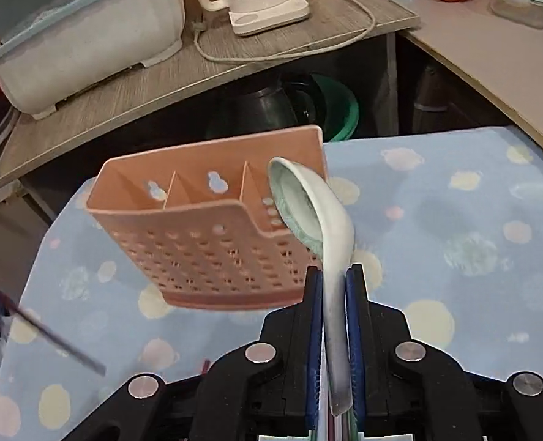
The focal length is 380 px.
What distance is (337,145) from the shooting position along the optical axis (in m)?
0.47

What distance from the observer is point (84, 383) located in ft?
1.11

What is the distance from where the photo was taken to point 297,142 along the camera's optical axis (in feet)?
0.90

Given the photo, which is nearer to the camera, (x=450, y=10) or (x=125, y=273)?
(x=125, y=273)

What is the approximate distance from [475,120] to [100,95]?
0.71m

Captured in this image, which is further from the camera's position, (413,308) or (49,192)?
(49,192)

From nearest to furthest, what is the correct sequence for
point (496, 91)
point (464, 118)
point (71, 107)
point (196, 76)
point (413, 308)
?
1. point (413, 308)
2. point (496, 91)
3. point (196, 76)
4. point (71, 107)
5. point (464, 118)

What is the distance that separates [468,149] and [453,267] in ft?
0.56

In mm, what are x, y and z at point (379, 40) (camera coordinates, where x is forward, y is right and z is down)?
(621, 190, -330)

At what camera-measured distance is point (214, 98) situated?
33.49 inches

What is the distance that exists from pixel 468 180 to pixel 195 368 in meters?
0.34

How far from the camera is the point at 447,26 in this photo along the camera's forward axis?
53.4 cm

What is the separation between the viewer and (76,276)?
43.4cm

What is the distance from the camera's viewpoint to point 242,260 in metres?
0.30

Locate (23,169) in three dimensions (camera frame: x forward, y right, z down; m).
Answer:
(0.548, -0.431, -0.073)

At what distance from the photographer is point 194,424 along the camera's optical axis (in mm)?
58

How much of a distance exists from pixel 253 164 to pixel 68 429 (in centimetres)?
32.8

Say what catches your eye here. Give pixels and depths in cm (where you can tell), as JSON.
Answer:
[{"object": "white ceramic spoon", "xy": [321, 227]}, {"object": "dish rack", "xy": [89, 13], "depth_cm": 49.4}, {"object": "pink utensil basket", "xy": [205, 246], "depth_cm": 28.2}]
